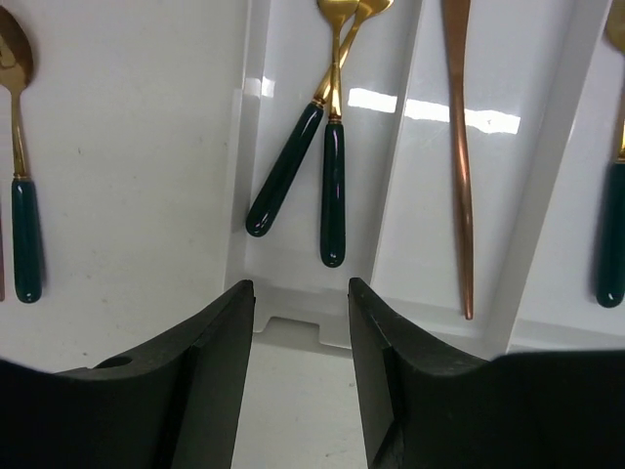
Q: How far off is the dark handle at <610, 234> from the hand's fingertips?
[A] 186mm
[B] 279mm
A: [A] 186mm
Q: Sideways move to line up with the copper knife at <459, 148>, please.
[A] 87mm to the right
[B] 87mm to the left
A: [A] 87mm to the right
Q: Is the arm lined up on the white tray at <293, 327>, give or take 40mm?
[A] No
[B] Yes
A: [A] No
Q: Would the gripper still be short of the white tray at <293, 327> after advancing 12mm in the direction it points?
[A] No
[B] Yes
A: [B] Yes
